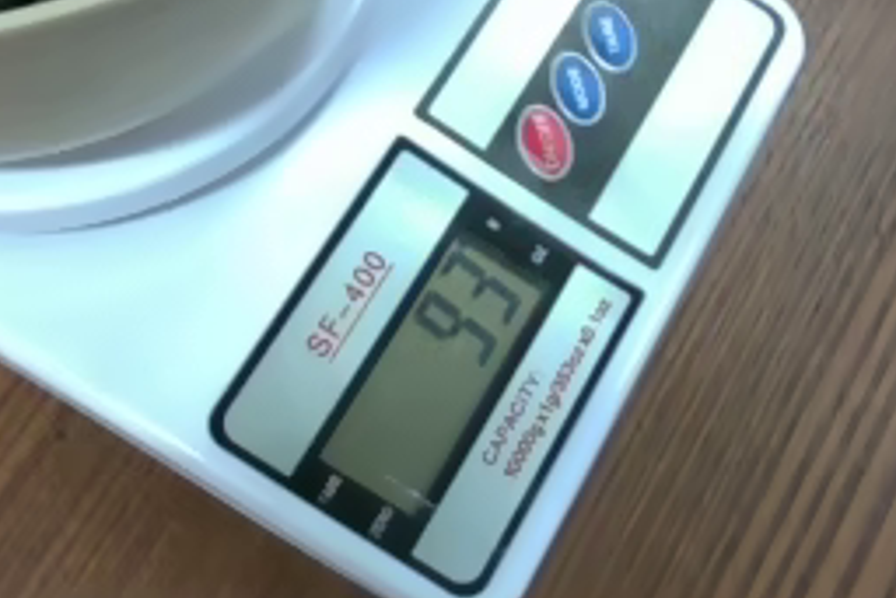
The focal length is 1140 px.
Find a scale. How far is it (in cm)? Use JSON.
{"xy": [344, 281], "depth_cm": 20.8}
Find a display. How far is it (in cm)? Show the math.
Position in the image: (400, 428)
Edge pixels: (369, 488), (506, 260)
Size in pixels = √((506 - 369)² + (488 - 260)²) = 266 px
Physical size ≈ 5.0 cm
Distance = focal length × physical size / size in pixels = 1140 × 5.0 / 266 = 21.4 cm
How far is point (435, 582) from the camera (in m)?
0.197
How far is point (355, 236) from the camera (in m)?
0.211
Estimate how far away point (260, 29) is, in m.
0.164
